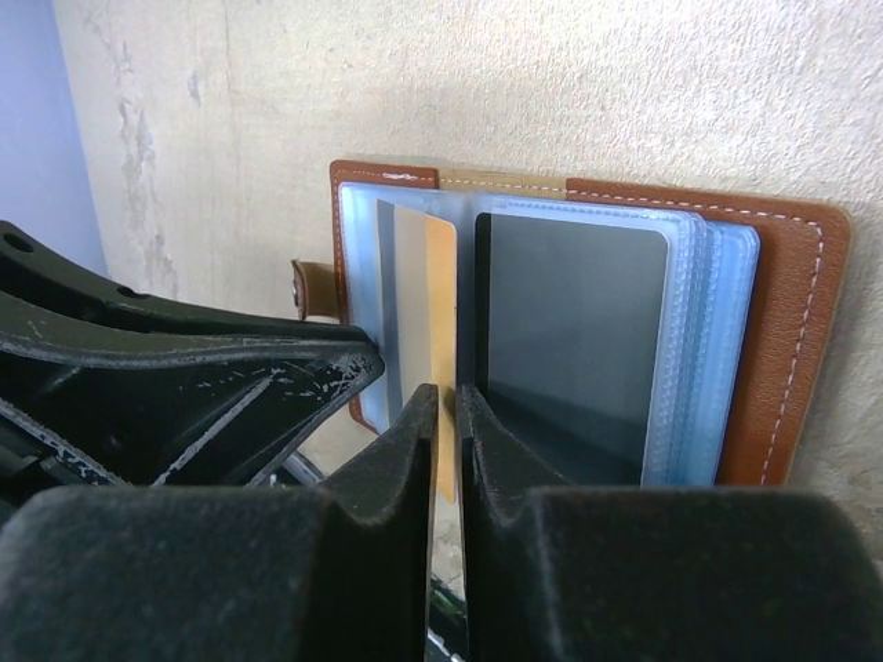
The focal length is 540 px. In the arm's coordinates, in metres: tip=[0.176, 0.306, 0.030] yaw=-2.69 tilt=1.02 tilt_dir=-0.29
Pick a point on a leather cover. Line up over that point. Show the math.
Leather cover: pixel (805, 235)
Going straight down, the gripper lands at: (496, 379)
Gap right in the image ≈ 0.076 m
Gap up in the image ≈ 0.047 m
Image right, in the arm's axes = (cos(yaw), sin(yaw)) = (cos(-2.69), sin(-2.69)) = (-0.900, -0.436)
Image up, in the arm's axes = (-sin(yaw), cos(yaw)) = (0.436, -0.900)
Move = gap right × image right + gap up × image up = 0.076 × (-0.900, -0.436) + 0.047 × (0.436, -0.900) = (-0.048, -0.075) m
Target = tip + move = (0.176, 0.306) + (-0.048, -0.075) = (0.128, 0.231) m
Length of the move = √((-0.048)² + (-0.075)²) = 0.089 m
Lined up before moving (within 0.02 m)? 0.089 ≥ 0.02, so no
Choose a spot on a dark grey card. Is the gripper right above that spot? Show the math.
Dark grey card: pixel (569, 293)
Going straight down, the gripper lands at: (496, 379)
Gap right in the image ≈ 0.032 m
Gap up in the image ≈ 0.032 m
Image right, in the arm's axes = (cos(yaw), sin(yaw)) = (cos(-2.69), sin(-2.69)) = (-0.900, -0.436)
Image up, in the arm's axes = (-sin(yaw), cos(yaw)) = (0.436, -0.900)
Move = gap right × image right + gap up × image up = 0.032 × (-0.900, -0.436) + 0.032 × (0.436, -0.900) = (-0.015, -0.043) m
Target = tip + move = (0.176, 0.306) + (-0.015, -0.043) = (0.161, 0.263) m
Length of the move = √((-0.015)² + (-0.043)²) = 0.046 m
Lined up (within 0.02 m)? 0.046 ≥ 0.02, so no
